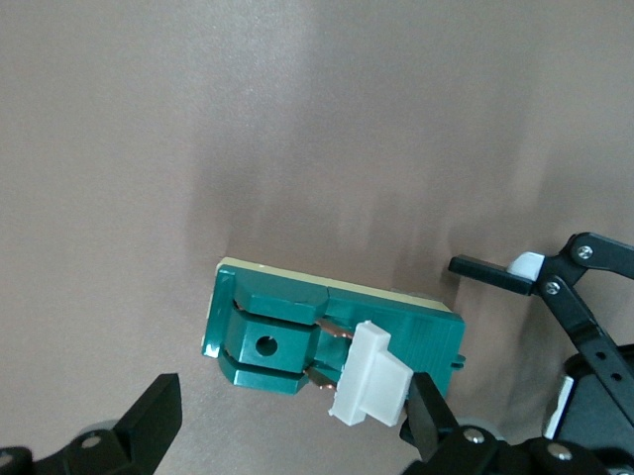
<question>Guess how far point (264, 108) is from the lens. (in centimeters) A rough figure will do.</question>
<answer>18 centimeters.</answer>
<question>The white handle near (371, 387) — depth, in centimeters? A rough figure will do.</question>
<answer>15 centimeters.</answer>
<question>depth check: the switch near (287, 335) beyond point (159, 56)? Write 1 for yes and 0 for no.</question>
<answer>0</answer>
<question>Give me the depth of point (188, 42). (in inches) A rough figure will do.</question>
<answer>7 inches.</answer>
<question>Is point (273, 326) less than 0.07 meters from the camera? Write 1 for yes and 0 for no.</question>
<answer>0</answer>
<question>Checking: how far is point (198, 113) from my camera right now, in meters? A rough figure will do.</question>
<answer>0.18 meters.</answer>
